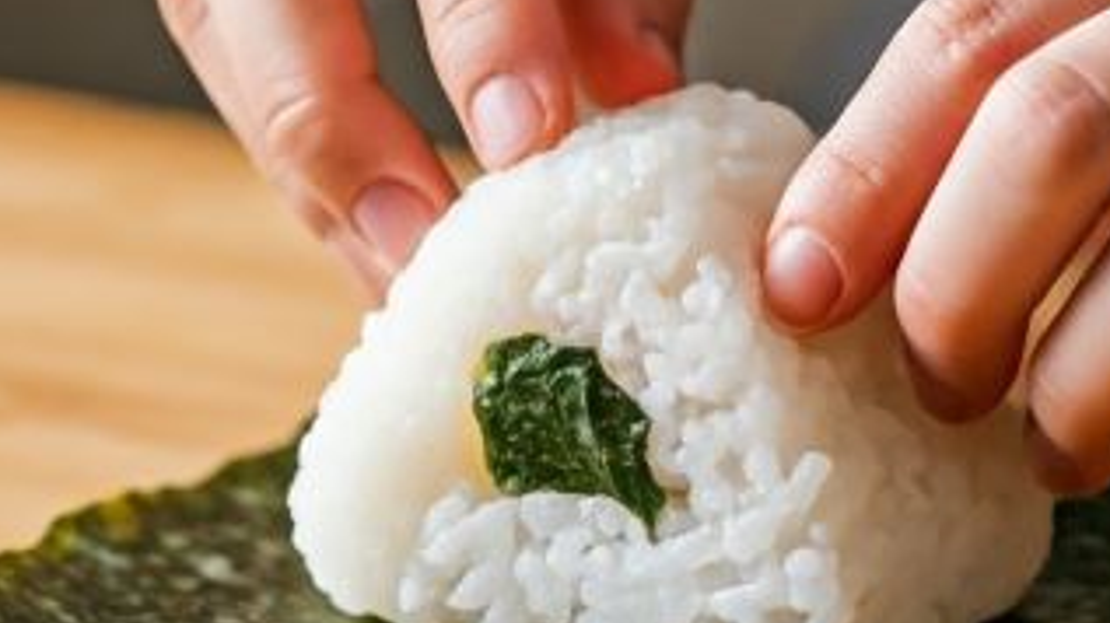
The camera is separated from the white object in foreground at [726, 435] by 70.2 centimetres.
